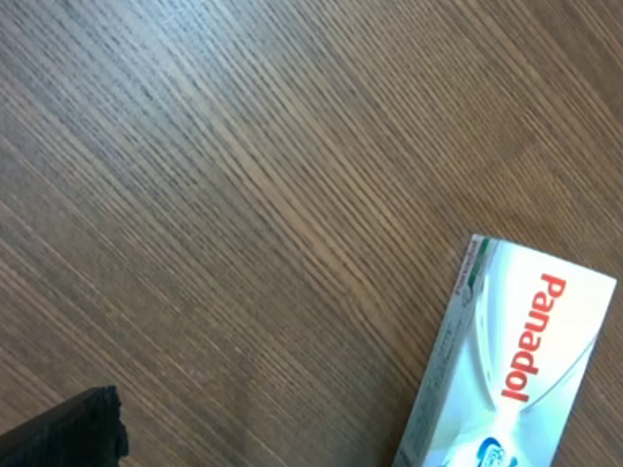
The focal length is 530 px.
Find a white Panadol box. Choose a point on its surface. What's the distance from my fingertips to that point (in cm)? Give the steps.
Where the fingertips would meet: at (373, 416), depth ~ 9.5 cm
White Panadol box: at (527, 308), depth ~ 19.0 cm
Forward = object depth - fingertip depth = 19.0 - 9.5 = 9.5 cm
Right of the fingertips ~ 5.4 cm
Down from the fingertips ~ -0.5 cm
Distance = sqrt(forward**2 + right**2 + down**2) = sqrt(9.5**2 + 5.4**2 + (-0.5)**2) = 10.9 cm
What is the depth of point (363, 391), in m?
0.206
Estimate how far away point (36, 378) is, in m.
0.184
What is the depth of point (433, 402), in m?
0.194
